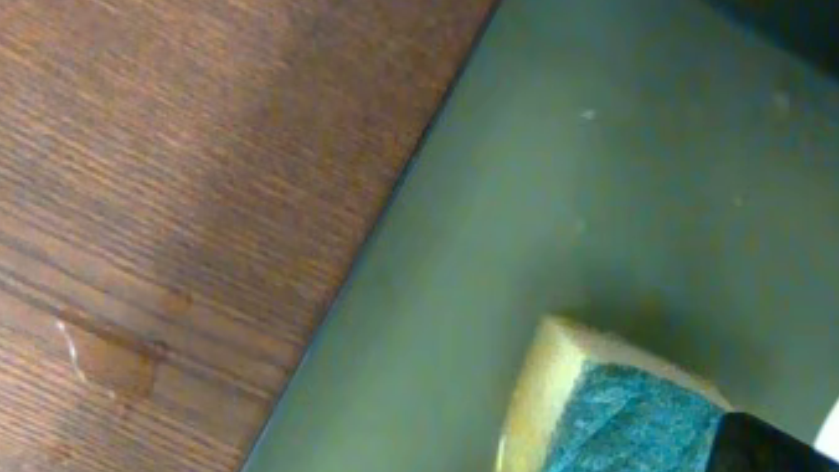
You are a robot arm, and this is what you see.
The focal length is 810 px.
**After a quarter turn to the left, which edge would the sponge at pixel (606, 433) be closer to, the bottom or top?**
top

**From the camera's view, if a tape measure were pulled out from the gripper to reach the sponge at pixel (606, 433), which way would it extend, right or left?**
right

